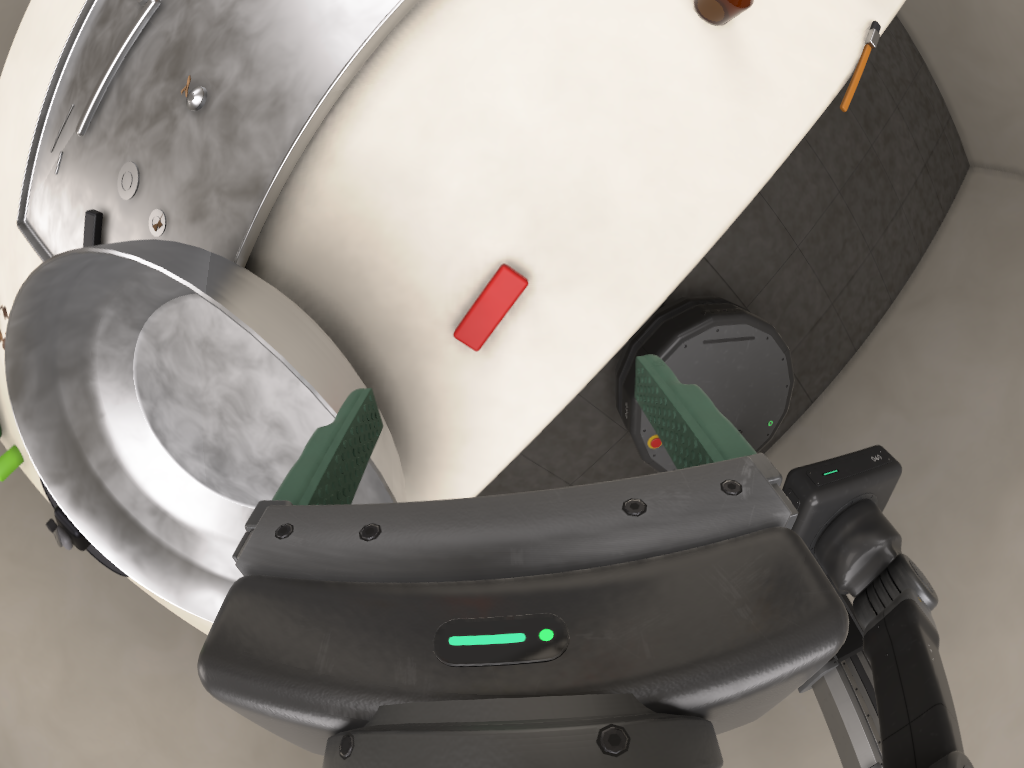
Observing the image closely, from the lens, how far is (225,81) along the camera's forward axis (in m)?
0.262

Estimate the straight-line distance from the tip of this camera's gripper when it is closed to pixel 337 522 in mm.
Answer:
100

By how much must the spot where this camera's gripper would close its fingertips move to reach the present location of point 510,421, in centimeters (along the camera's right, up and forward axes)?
(0.1, -4.0, 29.4)

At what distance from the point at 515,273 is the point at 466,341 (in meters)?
0.084

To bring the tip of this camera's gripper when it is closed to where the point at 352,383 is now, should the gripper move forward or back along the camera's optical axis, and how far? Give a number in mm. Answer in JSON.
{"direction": "forward", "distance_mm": 127}

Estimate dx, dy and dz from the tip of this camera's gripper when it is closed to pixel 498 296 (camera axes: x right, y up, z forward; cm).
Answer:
(-1.0, 8.8, 21.1)

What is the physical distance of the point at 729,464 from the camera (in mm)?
74

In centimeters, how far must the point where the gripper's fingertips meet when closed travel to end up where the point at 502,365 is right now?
26.4

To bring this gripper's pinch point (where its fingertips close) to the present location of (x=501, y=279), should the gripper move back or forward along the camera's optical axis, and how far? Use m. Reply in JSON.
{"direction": "forward", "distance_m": 0.204}

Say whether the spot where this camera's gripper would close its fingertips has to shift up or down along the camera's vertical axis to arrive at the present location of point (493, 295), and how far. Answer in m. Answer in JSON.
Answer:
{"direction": "up", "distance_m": 0.089}

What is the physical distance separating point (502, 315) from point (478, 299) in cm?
2.8

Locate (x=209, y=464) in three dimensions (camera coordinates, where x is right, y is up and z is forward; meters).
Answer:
(-0.448, -0.119, 0.459)

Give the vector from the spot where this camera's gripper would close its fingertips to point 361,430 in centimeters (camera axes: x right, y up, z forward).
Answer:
(-5.5, -1.4, -2.1)

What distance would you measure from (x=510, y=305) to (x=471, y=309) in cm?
3.8

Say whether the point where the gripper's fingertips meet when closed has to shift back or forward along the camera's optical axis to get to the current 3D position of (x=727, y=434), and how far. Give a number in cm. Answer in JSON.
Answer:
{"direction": "back", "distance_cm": 6.2}

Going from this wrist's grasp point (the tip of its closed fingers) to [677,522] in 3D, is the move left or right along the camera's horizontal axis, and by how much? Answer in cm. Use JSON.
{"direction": "right", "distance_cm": 3.2}

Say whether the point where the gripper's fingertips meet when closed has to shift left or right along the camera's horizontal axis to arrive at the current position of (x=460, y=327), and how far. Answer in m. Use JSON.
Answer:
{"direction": "left", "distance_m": 0.048}

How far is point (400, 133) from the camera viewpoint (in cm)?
31.7

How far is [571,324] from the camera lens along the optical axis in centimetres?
40.7

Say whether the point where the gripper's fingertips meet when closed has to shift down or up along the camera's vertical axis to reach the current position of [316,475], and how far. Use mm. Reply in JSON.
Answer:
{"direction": "down", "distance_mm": 24}
